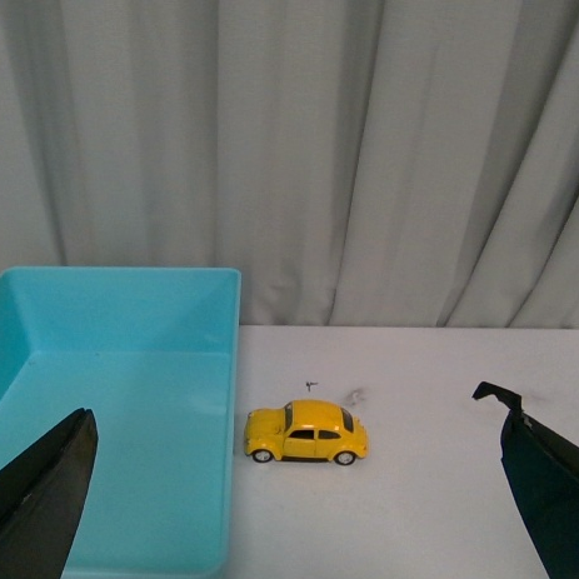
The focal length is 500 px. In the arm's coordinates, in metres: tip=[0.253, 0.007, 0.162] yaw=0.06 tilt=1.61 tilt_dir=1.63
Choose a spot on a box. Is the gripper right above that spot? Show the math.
Box: at (126, 377)
Spot straight below the gripper: below the image
Error right in the image ≈ -0.122 m
Error up in the image ≈ 0.345 m
Image right, in the arm's axes = (cos(yaw), sin(yaw)) = (cos(0.06), sin(0.06)) = (0.998, 0.060)
Image up, in the arm's axes = (-sin(yaw), cos(yaw)) = (-0.060, 0.998)
Move = error right × image right + error up × image up = -0.122 × (0.998, 0.060) + 0.345 × (-0.060, 0.998) = (-0.142, 0.337) m
Goal = tip + move = (0.253, 0.007) + (-0.142, 0.337) = (0.111, 0.344) m
Distance to move = √((-0.142)² + 0.337²) = 0.366 m
Lined up (within 0.02 m)? 0.366 ≥ 0.02, so no
